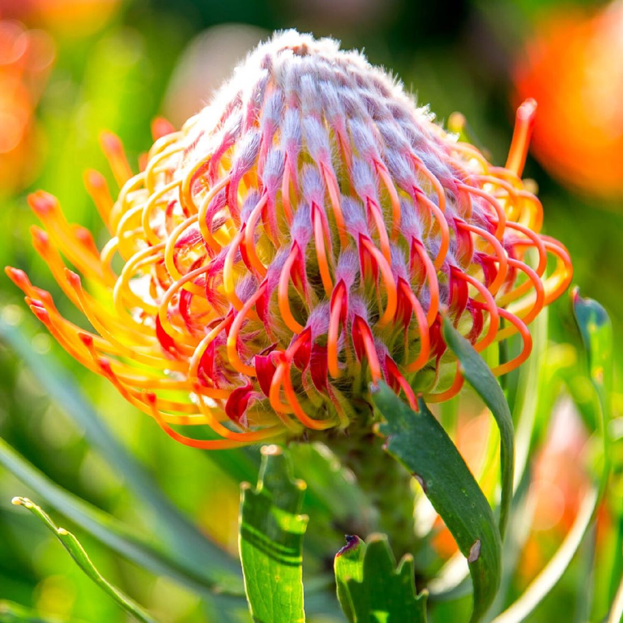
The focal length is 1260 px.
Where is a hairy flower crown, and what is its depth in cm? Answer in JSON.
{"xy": [299, 253], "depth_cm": 21.5}
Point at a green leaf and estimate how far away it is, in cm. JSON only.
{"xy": [495, 406], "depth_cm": 20.2}
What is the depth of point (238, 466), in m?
0.277
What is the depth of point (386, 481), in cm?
25.5
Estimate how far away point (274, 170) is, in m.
0.220
